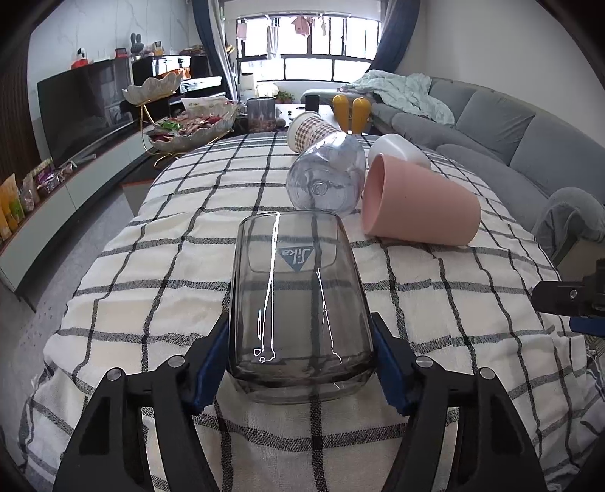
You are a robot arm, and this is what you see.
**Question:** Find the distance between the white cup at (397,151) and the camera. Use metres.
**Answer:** 0.240 m

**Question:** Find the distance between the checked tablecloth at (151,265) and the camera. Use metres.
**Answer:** 0.177 m

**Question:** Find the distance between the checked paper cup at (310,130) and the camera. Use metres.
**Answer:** 0.291 m

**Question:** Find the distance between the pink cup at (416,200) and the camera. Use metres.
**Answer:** 0.161 m

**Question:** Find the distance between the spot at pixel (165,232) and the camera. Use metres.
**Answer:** 0.209 m

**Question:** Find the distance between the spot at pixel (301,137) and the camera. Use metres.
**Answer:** 0.302 m

